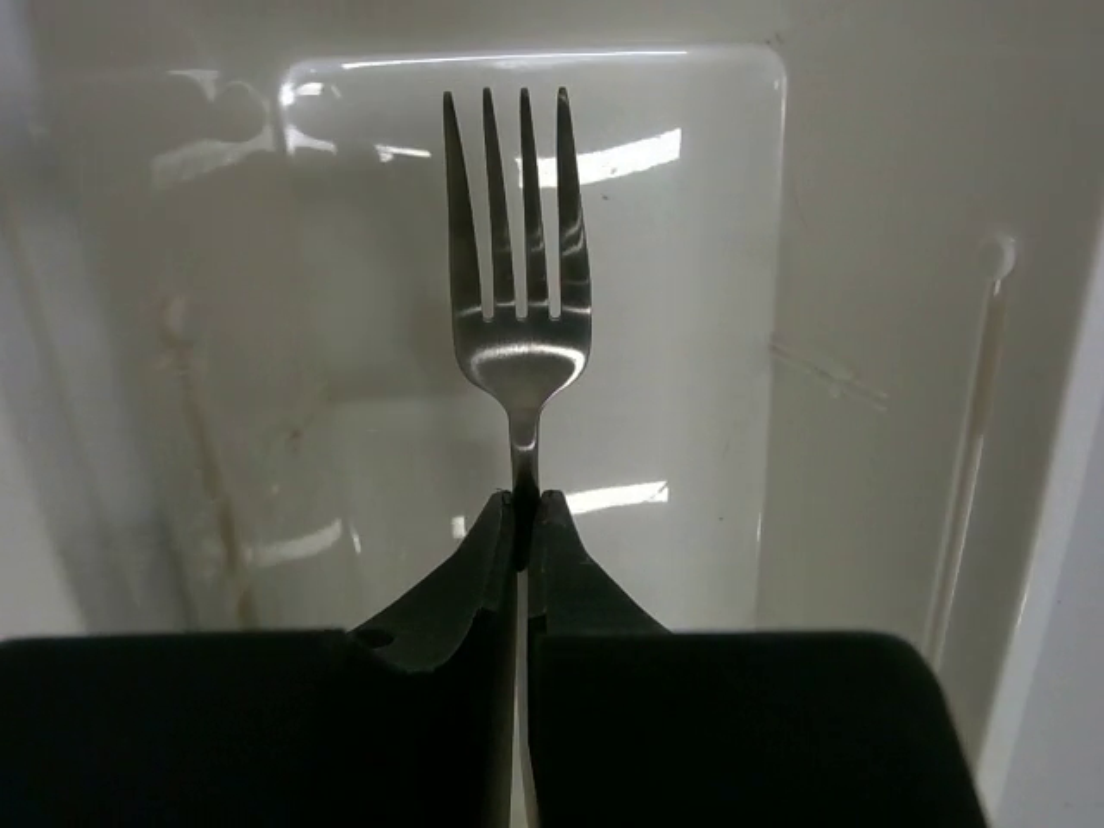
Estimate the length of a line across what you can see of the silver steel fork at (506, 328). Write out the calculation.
Real size ≈ 2.6 cm
Endpoints: (454, 331), (590, 325)
Apparent size = √((590 − 454)² + (331 − 325)²) = 136 px
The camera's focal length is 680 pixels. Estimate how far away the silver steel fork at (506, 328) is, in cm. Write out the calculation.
Distance from the camera = focal length × real size ÷ apparent size = 680 × 2.6 ÷ 136 = 13.0 cm
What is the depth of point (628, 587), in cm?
20.9
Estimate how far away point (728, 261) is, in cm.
17.8
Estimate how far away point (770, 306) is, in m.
0.184
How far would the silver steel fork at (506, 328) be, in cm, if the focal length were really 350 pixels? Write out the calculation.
Distance from the camera = focal length × real size ÷ apparent size = 350 × 2.6 ÷ 136 = 6.7 cm
